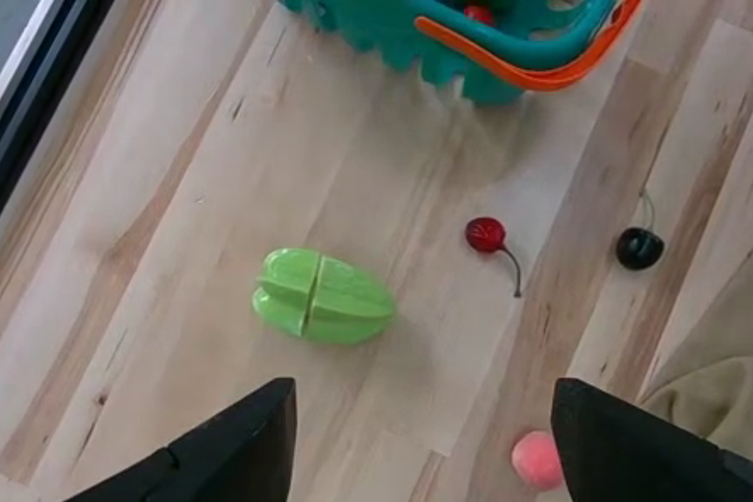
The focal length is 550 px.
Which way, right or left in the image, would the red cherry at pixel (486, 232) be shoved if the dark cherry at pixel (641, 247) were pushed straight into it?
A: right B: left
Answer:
B
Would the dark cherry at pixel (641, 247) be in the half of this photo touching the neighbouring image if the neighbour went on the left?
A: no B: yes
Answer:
A
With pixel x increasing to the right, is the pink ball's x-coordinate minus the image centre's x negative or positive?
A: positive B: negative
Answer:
A
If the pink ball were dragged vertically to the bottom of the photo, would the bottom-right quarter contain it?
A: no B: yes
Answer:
B
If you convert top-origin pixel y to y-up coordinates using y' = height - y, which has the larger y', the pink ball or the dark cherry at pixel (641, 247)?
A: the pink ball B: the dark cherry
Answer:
B
